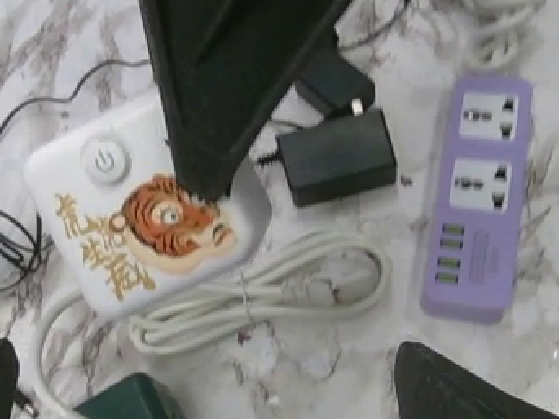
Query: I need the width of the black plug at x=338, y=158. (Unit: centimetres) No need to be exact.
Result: That'd be about 5 cm.
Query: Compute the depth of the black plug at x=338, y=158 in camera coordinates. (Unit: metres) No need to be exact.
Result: About 0.42 m.
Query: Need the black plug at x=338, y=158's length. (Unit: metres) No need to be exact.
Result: 0.07 m end to end.
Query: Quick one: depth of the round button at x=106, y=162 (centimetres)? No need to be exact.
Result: I'd say 18 cm.
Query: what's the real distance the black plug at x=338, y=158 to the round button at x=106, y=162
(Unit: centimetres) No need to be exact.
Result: Straight line: 26 cm.
